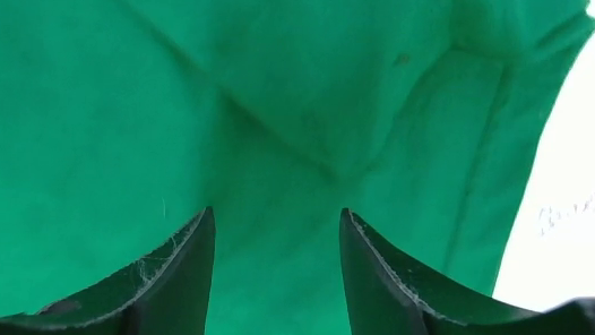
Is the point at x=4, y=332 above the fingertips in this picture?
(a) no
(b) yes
a

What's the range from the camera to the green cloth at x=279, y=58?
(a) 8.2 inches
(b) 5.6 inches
b

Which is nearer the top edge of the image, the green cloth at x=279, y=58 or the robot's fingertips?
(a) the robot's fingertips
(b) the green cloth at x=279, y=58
b

